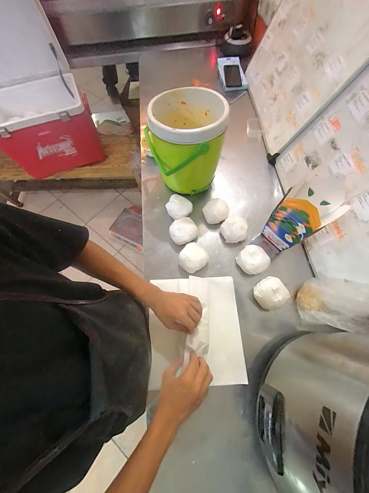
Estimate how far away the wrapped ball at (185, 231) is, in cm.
59.5
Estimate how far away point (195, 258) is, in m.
0.532
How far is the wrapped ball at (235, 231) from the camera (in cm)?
60.4
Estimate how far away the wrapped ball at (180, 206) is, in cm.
63.0
